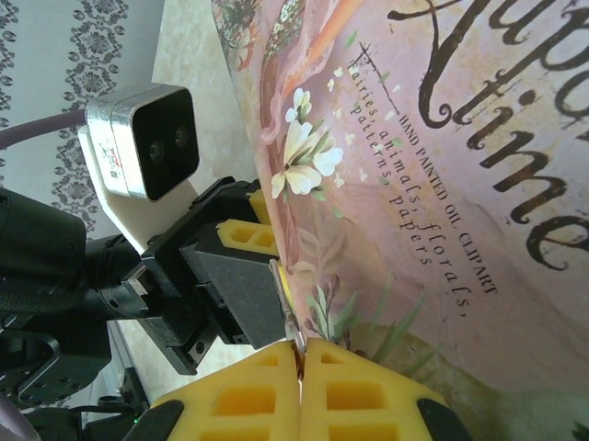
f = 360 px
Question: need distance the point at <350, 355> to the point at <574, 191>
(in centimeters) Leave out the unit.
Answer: 5.4

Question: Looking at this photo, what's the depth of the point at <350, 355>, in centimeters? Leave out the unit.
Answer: 8.2

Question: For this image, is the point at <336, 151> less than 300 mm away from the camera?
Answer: yes

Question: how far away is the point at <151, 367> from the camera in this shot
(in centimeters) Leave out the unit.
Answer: 45.8

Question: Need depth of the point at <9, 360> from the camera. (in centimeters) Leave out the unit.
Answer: 20.7

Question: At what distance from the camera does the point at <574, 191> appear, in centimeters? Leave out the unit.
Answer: 6.2

